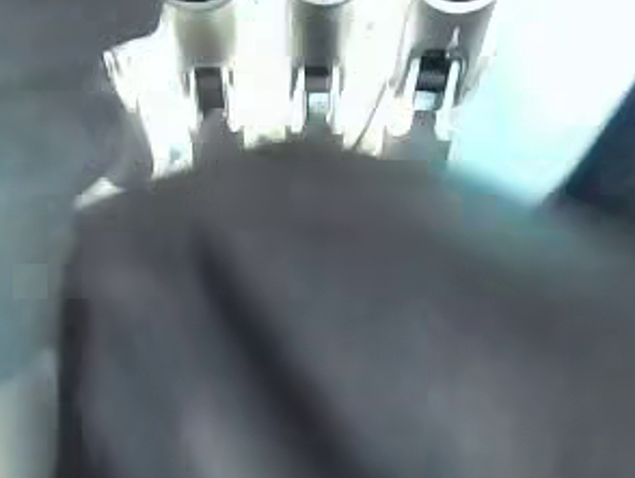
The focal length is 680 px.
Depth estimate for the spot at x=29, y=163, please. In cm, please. 6 cm.
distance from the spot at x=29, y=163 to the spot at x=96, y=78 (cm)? 1 cm.
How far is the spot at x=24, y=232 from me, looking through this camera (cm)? 7 cm.
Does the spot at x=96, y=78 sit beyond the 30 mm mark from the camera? Yes.
